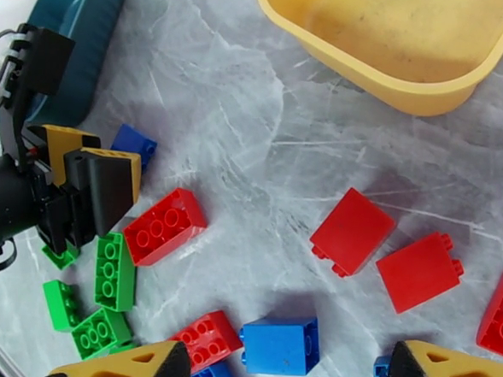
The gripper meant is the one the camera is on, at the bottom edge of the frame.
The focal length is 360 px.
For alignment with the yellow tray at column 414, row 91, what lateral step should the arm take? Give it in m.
Right 0.060 m
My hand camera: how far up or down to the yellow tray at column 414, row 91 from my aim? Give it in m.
Up 0.049 m
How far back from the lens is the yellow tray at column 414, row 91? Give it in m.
0.162 m
